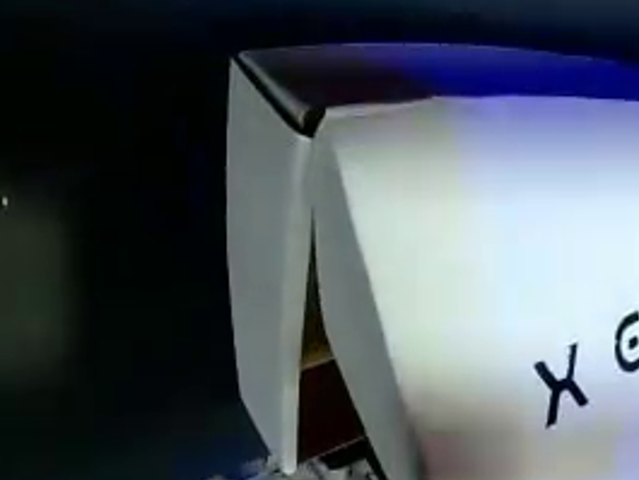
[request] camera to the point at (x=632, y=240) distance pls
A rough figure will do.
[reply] 118 mm.
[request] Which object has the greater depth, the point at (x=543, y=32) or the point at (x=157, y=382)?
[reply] The point at (x=157, y=382).
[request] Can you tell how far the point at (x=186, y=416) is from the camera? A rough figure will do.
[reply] 203 mm.
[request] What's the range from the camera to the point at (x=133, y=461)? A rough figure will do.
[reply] 205 mm.
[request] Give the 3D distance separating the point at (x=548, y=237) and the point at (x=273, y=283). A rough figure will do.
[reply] 63 mm.
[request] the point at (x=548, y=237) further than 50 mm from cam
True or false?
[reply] True.
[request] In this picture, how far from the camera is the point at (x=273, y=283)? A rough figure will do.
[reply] 117 mm.
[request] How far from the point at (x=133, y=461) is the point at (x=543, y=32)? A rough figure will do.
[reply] 235 mm.
